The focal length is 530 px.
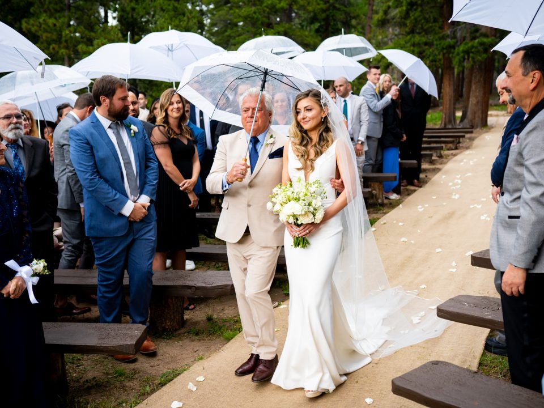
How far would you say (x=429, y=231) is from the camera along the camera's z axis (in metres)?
8.47

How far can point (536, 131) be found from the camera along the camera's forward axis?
280 centimetres

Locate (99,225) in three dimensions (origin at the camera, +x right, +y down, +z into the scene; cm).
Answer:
(-153, 19, 475)

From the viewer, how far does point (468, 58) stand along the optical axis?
1878cm

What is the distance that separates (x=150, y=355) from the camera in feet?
16.5

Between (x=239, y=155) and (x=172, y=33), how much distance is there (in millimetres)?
6095

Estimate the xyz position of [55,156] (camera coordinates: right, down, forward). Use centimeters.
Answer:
(-262, -58, 649)

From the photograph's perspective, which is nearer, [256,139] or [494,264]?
[494,264]

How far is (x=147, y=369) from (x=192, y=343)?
0.63 meters

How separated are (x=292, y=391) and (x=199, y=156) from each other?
13.0ft

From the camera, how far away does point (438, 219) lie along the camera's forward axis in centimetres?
905

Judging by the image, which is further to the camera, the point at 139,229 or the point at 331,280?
the point at 139,229

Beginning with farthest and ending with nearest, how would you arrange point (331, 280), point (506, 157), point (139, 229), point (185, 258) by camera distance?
point (185, 258), point (139, 229), point (331, 280), point (506, 157)

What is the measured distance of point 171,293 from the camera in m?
5.27

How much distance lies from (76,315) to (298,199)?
349 cm

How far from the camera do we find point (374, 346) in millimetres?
4715

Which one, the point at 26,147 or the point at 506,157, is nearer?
the point at 506,157

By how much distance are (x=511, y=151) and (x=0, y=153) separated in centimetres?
319

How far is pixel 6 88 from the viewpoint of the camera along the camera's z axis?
26.1 ft

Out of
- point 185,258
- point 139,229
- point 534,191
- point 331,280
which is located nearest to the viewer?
point 534,191

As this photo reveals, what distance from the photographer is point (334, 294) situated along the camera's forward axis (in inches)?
165

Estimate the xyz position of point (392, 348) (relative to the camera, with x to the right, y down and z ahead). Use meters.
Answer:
(1.06, 1.28, 4.73)

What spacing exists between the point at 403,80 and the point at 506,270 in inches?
299
